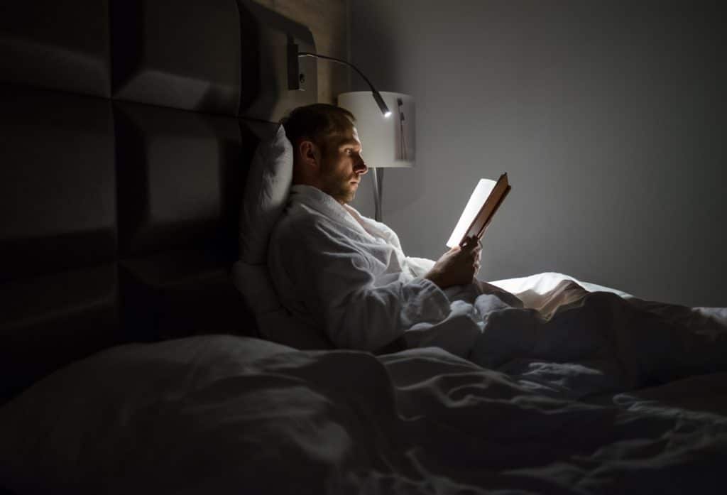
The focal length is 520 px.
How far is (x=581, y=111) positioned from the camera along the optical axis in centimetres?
216

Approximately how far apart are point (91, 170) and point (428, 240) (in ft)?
5.79

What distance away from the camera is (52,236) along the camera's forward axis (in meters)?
0.83

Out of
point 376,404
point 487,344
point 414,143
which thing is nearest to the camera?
point 376,404

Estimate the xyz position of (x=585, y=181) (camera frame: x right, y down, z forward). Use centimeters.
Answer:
(93, -28, 218)

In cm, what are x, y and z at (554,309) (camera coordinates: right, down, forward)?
(43, 14, 118)

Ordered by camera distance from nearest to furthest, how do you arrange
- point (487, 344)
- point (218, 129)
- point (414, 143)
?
point (487, 344) < point (218, 129) < point (414, 143)

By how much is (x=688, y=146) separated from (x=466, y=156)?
0.86m

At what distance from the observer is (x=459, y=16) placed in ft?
7.59

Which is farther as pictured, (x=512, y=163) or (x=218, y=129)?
(x=512, y=163)

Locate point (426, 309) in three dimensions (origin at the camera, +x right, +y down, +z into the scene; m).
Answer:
(0.14, 0.13, 1.12)

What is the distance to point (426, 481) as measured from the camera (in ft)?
1.80

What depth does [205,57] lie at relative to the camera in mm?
1190

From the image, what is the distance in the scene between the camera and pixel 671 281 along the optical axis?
2.12 m

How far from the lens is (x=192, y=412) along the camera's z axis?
0.57 m

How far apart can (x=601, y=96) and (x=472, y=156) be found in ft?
1.87

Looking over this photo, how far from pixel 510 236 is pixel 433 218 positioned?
365mm

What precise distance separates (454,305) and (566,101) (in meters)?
1.41

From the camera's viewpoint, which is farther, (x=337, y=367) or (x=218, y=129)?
(x=218, y=129)

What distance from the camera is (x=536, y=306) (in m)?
1.29

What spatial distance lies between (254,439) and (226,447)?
3 centimetres

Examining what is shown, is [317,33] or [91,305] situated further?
[317,33]

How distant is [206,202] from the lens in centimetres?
119
